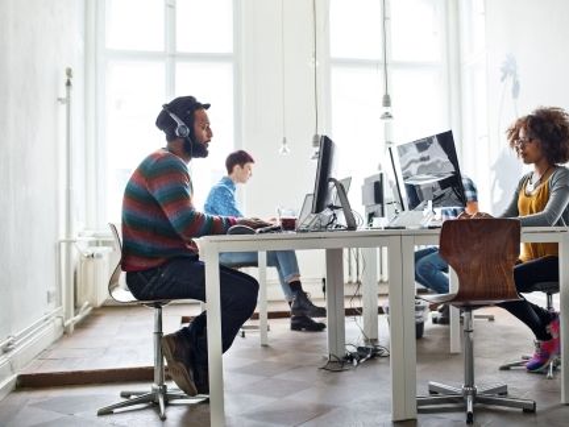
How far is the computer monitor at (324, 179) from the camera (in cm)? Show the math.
Endpoints: (327, 135), (319, 213)
Real size: about 32.5 cm
Size in the image = sqrt((327 - 319)^2 + (213 - 135)^2) = 78 px
Focal length: about 640 px
Depth = focal length * real size / size in the image = 640 * 32.5 / 78 = 266.7 cm
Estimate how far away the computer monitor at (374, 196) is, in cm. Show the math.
Endpoints: (368, 176), (370, 225)
Real size: about 29.0 cm
Size in the image = sqrt((370 - 368)^2 + (225 - 176)^2) = 49 px
Depth = focal length * real size / size in the image = 640 * 29.0 / 49 = 378.8 cm
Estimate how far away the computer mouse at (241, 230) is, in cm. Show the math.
Endpoints: (227, 231), (255, 230)
Real size: about 10.8 cm
Size in the image = sqrt((255 - 227)^2 + (231 - 230)^2) = 28 px
Depth = focal length * real size / size in the image = 640 * 10.8 / 28 = 246.9 cm
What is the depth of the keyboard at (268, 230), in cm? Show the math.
Endpoints: (255, 230), (282, 229)
Real size: about 10.7 cm
Size in the image = sqrt((282 - 255)^2 + (230 - 229)^2) = 27 px
Depth = focal length * real size / size in the image = 640 * 10.7 / 27 = 253.6 cm
